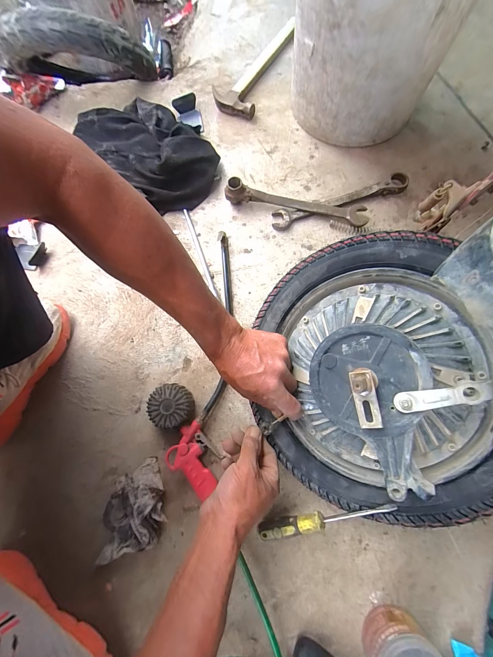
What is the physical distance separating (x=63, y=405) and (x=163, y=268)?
0.399m

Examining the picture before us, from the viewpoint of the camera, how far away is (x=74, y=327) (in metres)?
0.543

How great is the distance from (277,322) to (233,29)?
90.9cm

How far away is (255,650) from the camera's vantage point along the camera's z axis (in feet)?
1.244

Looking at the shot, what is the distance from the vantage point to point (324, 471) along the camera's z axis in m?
0.367

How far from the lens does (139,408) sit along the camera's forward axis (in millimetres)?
479

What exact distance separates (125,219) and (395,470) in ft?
1.185

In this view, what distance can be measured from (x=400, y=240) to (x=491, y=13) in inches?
37.39

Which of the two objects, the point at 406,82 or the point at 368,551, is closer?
the point at 368,551

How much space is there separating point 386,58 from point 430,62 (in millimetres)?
91

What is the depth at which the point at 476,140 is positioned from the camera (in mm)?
613

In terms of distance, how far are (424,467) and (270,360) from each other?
0.212 meters

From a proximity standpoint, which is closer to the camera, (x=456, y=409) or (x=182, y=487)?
(x=456, y=409)

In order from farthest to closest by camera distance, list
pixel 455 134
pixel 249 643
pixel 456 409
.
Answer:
pixel 455 134 → pixel 249 643 → pixel 456 409

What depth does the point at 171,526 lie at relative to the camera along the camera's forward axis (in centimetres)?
42.6

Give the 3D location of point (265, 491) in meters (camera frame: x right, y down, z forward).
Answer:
(0.023, 0.192, 0.324)

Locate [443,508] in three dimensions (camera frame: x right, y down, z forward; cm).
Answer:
(21.8, 20.0, 30.5)

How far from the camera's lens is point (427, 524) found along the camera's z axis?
31.5 centimetres

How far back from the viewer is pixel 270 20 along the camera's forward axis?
2.408ft

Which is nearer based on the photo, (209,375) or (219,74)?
(209,375)

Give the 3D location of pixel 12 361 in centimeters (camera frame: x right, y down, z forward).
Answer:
(-36.0, 5.0, 42.4)

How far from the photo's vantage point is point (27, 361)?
47.1 centimetres

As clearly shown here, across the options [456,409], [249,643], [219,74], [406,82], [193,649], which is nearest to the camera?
[193,649]
